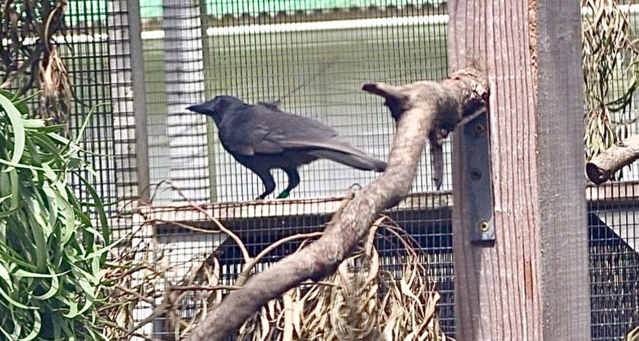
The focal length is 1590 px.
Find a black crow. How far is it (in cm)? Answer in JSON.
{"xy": [277, 139], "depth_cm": 360.2}
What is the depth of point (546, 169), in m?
2.049
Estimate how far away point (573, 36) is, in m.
2.063
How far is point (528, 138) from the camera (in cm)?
205.0
